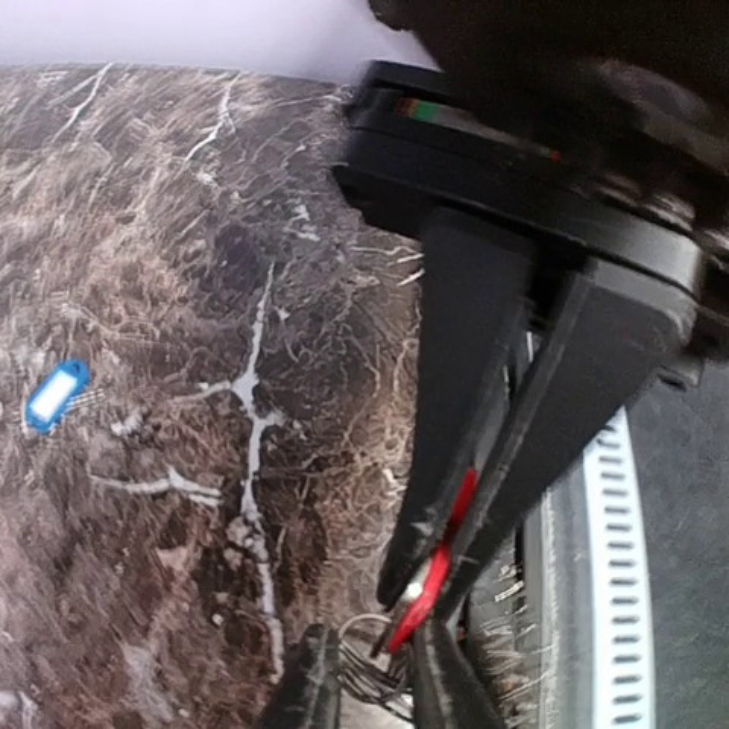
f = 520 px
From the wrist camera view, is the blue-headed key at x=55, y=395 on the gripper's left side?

yes

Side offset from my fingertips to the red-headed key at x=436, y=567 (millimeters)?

11 right

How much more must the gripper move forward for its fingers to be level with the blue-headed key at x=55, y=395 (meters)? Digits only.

0.17

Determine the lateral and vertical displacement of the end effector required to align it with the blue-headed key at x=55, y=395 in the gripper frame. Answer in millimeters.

177 left, 32 down

